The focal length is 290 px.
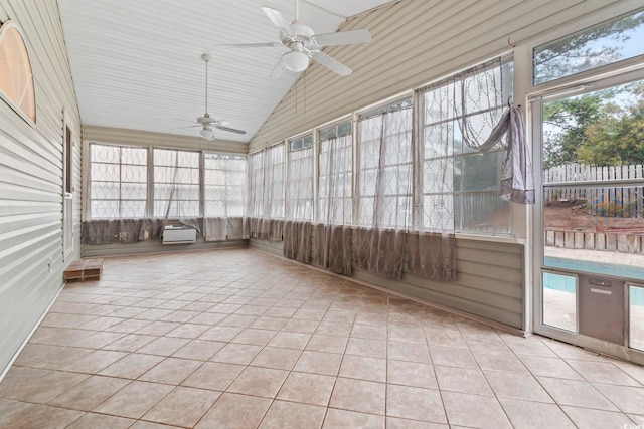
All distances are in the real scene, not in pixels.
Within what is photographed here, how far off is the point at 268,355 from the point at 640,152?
10.6 feet

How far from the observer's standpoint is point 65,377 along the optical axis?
205 centimetres

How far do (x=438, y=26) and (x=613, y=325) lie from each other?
11.1 feet

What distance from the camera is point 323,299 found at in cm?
380

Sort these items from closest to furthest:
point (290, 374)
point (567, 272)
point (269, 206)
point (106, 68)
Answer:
1. point (290, 374)
2. point (567, 272)
3. point (106, 68)
4. point (269, 206)

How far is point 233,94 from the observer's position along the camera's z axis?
643 centimetres

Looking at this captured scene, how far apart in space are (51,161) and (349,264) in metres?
4.14

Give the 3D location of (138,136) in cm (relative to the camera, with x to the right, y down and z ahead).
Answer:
(-455, -195, 730)

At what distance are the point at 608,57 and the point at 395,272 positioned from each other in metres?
2.83

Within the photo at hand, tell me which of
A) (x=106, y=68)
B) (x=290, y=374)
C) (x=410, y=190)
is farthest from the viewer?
(x=106, y=68)

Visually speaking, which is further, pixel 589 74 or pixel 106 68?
pixel 106 68

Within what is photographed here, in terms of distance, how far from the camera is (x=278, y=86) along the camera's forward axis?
6359 millimetres

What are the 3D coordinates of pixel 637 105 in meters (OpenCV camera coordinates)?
(2.36, -0.81, 2.20)

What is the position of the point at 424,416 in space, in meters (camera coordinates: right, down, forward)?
(0.58, 1.16, 1.68)

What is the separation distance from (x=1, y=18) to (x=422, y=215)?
13.0ft

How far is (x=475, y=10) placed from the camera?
3039 mm

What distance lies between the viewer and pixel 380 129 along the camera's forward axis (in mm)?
4121

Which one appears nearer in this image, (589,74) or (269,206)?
(589,74)

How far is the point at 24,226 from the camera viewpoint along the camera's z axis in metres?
2.50

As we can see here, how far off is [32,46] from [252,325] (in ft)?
10.9

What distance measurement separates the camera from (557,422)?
1628 millimetres

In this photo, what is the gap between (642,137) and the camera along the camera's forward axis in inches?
85.9

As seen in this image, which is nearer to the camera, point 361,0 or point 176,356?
point 176,356
